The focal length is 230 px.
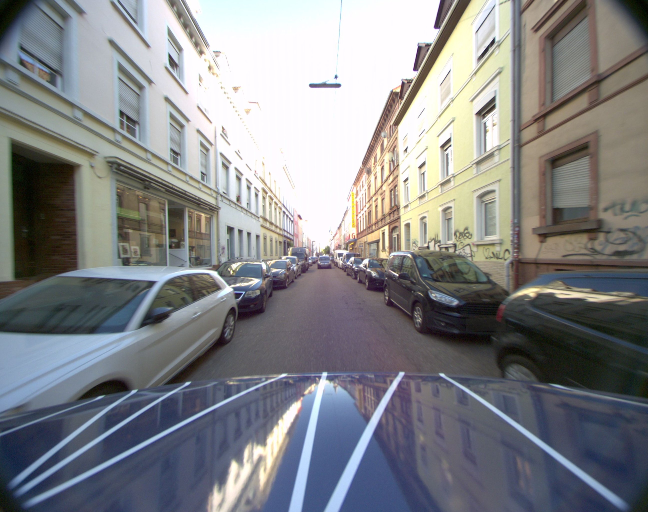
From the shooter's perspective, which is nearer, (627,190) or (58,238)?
(627,190)

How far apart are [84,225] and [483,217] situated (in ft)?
41.0

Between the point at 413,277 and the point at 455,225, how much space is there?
707 centimetres

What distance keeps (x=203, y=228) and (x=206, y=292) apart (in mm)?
9487

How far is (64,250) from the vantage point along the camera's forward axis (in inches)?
212

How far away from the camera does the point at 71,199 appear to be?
5.35 metres

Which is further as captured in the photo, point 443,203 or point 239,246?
point 239,246

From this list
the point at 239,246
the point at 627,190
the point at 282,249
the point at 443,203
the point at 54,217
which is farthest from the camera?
the point at 282,249

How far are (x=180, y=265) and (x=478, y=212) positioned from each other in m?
12.4

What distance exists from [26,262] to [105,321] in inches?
201

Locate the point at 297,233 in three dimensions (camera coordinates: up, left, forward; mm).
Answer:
(5312, 5974, 48818)

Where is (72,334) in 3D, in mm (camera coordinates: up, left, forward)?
(-678, 2252, 2030)

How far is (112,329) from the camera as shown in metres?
2.21

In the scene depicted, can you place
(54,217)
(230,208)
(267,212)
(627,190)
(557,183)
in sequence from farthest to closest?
(267,212) → (230,208) → (557,183) → (54,217) → (627,190)

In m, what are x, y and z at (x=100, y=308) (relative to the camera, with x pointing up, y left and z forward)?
(-0.50, 2.28, 2.31)

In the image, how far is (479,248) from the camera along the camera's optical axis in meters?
8.85

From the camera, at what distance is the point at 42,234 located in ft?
17.6

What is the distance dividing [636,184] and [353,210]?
37248 mm

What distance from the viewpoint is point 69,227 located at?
17.6 ft

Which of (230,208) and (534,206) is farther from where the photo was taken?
(230,208)

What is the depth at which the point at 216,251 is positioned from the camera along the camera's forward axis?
40.2 feet

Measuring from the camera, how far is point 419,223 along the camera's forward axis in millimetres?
14503

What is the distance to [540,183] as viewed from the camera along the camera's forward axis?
6.33m
